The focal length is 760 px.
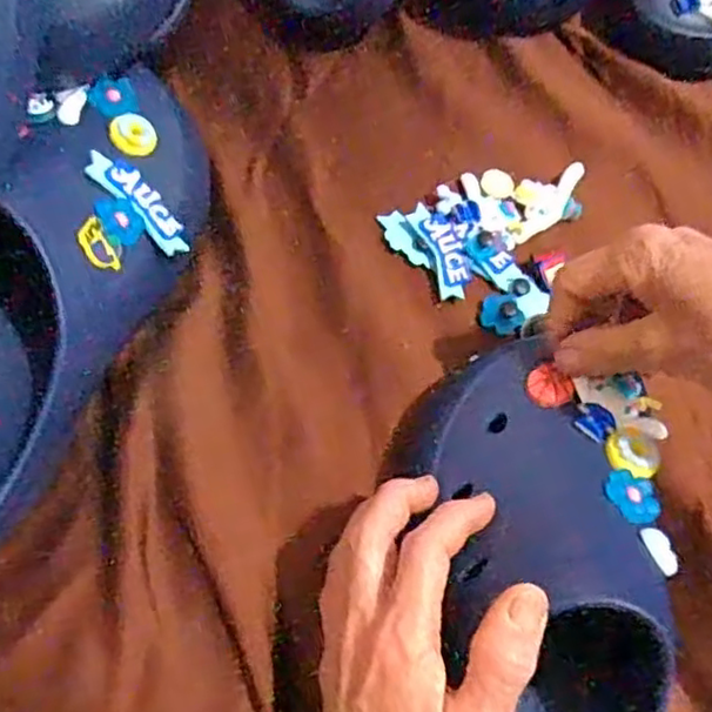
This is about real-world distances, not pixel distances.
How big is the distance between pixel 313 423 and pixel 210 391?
57 mm

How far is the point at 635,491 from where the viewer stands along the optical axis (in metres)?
0.327

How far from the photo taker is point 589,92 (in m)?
0.517

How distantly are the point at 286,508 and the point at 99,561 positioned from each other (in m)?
0.093

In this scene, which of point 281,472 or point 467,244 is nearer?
point 281,472

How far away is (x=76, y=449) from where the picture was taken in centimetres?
38.6

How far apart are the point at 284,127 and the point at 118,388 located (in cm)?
20.3

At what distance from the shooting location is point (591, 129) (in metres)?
0.504

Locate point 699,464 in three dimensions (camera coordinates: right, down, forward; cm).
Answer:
(18.5, 5.9, 40.9)

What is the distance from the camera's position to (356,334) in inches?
16.97

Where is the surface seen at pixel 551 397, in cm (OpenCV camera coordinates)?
(9.1, 1.9, 35.2)

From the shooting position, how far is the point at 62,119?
0.396m

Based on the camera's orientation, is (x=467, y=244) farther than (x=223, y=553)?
Yes

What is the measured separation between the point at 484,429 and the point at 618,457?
2.40 inches

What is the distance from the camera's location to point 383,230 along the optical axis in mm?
458

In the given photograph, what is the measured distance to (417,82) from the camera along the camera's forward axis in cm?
50.8

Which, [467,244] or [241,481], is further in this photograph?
[467,244]

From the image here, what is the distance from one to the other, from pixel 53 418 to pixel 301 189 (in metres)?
0.198

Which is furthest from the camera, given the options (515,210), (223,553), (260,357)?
(515,210)

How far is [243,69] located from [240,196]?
0.325 ft

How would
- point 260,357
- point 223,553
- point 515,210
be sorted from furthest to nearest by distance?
point 515,210
point 260,357
point 223,553

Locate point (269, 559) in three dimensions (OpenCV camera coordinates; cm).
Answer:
(-4.2, 10.0, 37.1)

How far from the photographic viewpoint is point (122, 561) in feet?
1.201
